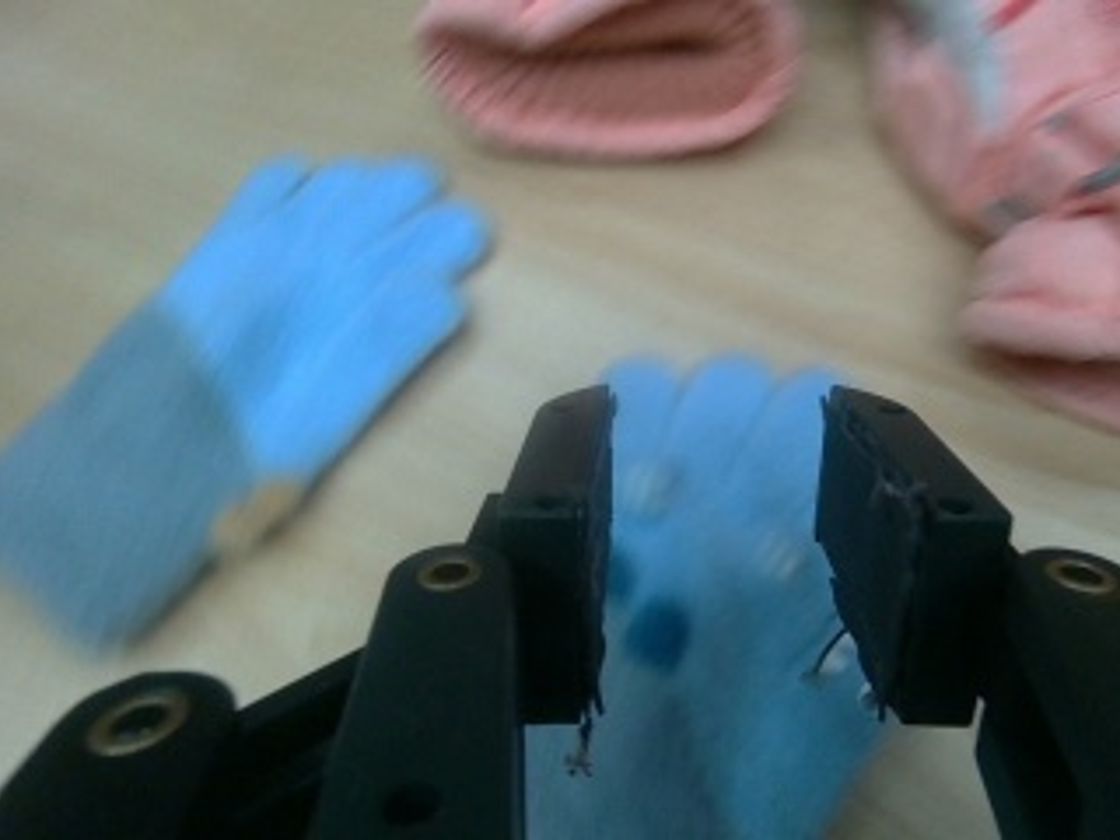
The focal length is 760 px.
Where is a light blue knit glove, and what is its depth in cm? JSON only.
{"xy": [229, 390], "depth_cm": 16.8}
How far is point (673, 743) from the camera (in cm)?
13.1
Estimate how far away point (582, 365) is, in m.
0.182
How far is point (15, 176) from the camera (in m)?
0.227
